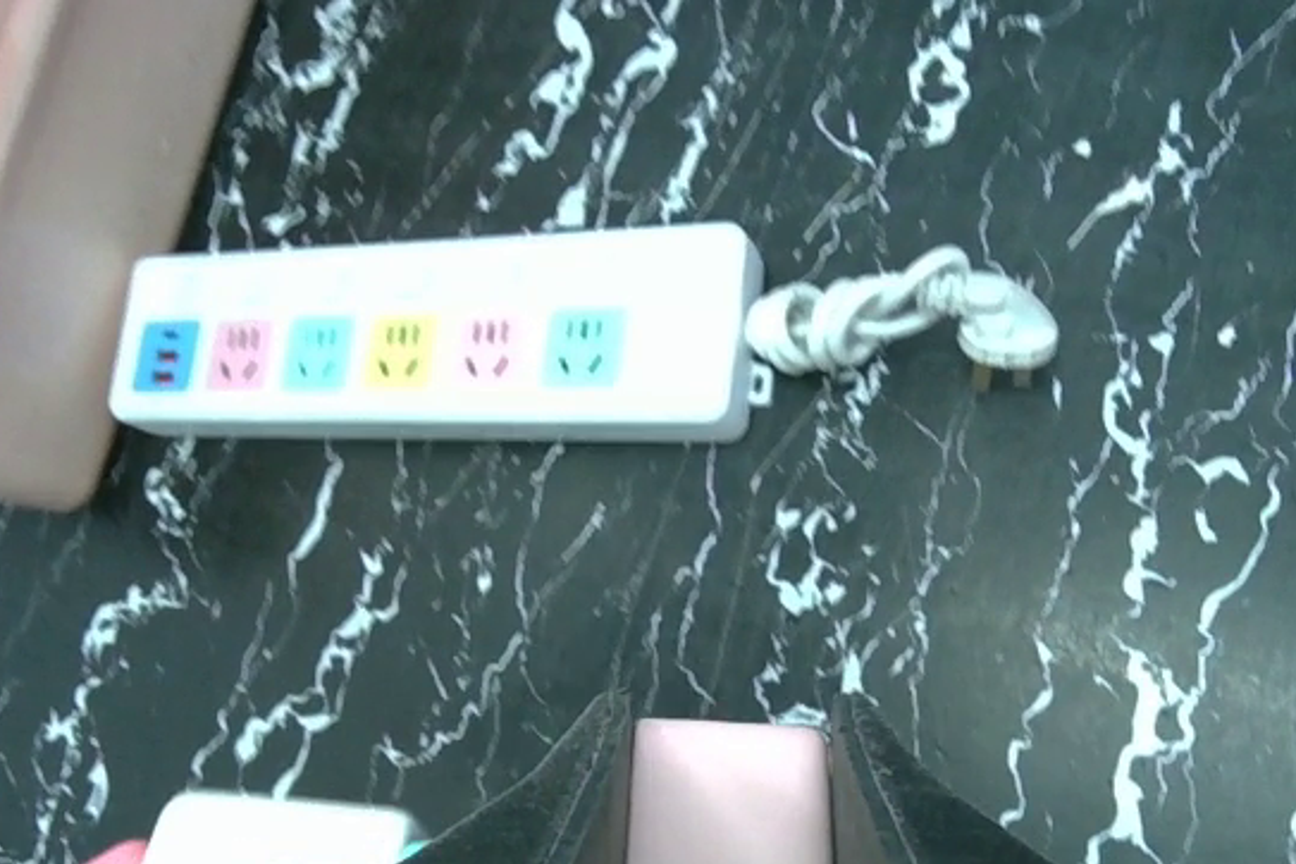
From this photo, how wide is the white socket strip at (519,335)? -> Just about 82 mm.
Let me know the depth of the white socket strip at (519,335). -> Roughly 409 mm.
